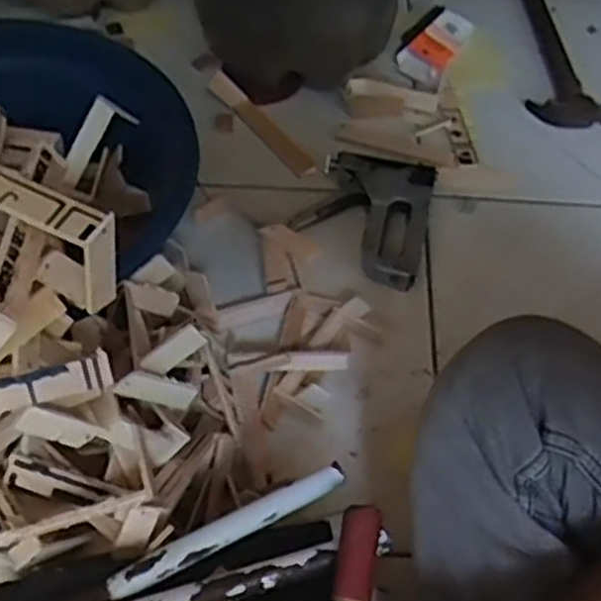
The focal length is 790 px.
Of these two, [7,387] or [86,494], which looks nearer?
[7,387]

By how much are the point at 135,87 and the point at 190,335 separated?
0.980ft

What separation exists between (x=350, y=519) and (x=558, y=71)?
66.3 centimetres

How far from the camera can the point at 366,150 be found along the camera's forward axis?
2.834 ft

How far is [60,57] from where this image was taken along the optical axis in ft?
2.406

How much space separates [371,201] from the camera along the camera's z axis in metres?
0.793

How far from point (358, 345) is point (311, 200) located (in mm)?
185

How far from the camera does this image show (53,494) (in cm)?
49.8

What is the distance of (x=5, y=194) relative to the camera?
15.79 inches

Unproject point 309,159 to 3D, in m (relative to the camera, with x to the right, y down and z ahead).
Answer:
(0.010, -0.145, 0.833)

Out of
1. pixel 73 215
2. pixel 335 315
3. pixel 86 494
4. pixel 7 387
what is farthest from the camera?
pixel 335 315

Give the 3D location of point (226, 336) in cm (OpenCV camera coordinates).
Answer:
(-6.6, 3.3, 71.3)

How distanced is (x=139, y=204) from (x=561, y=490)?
1.729 ft

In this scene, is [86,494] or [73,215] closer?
[73,215]

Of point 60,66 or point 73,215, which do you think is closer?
point 73,215

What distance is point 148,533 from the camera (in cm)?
47.7

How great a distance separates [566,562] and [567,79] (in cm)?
65.4

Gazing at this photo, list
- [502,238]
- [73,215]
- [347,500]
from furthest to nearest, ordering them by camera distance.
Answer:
[502,238]
[347,500]
[73,215]

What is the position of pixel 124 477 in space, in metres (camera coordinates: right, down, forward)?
(-0.113, 0.114, 0.509)

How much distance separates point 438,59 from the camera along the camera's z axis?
0.920 meters

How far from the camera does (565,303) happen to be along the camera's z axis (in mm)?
766

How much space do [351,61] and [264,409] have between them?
1.374 ft

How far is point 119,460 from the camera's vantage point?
0.507 metres
